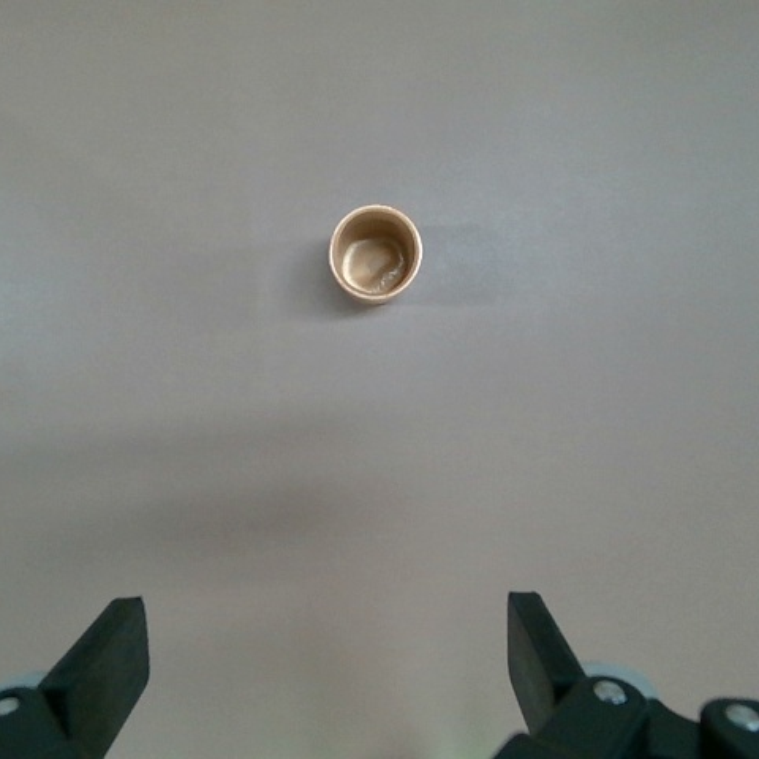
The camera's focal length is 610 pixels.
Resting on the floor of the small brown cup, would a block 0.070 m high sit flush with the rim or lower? Yes.
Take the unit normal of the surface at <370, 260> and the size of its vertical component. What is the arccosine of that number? 7 degrees.
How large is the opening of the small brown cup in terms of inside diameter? 0.072 m.
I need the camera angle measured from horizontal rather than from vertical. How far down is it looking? 84 degrees.
